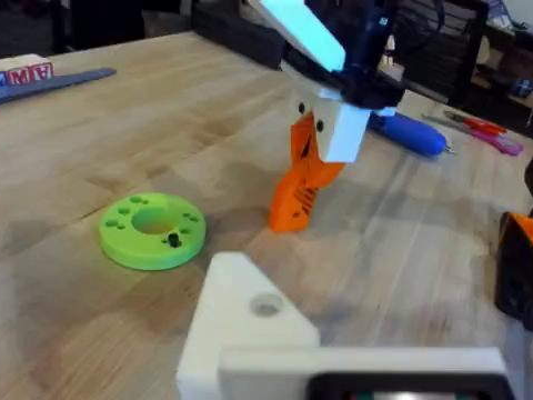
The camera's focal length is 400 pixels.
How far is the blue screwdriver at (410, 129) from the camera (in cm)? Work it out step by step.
Actual size: about 4.5 cm
Endpoints: (402, 146), (415, 120)
Apparent size = sqrt((415 - 402)^2 + (146 - 120)^2) = 29 px
Depth = focal length * actual size / apparent size = 400 * 4.5 / 29 = 62.1 cm
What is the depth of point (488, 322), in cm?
39.6
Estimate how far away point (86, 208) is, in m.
0.379
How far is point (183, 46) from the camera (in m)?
0.789
